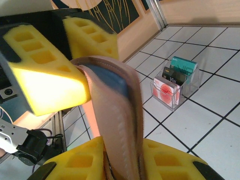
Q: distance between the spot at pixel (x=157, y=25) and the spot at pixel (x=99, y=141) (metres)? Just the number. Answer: 0.867
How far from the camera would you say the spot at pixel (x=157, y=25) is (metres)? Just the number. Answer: 0.824
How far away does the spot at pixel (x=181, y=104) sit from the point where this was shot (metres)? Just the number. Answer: 0.394
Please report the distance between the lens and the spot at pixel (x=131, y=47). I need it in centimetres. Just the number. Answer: 81.1
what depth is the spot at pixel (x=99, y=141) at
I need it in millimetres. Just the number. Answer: 84
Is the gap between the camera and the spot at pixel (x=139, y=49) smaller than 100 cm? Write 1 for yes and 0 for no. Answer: 1
